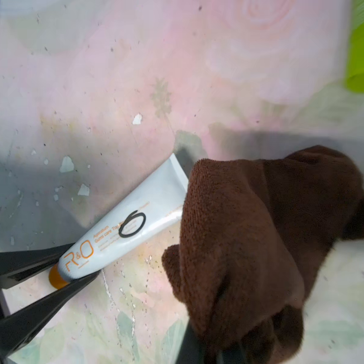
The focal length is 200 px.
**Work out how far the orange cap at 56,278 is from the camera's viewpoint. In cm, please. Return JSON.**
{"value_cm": 20.3}

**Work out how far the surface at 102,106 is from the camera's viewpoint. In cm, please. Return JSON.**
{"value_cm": 22.9}

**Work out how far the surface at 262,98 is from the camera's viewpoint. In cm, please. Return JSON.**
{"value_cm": 16.5}

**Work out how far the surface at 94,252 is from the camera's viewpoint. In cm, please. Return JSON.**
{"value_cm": 19.6}

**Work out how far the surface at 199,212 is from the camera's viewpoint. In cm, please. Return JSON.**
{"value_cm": 9.0}

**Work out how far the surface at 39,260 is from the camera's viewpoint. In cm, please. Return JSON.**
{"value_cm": 19.9}

